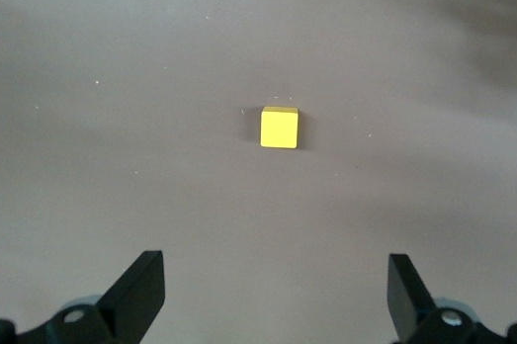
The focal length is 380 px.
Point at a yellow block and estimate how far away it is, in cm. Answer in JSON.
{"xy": [279, 122], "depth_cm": 51.9}
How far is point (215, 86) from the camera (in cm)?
56.1
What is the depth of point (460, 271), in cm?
61.7
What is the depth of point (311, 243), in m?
0.610
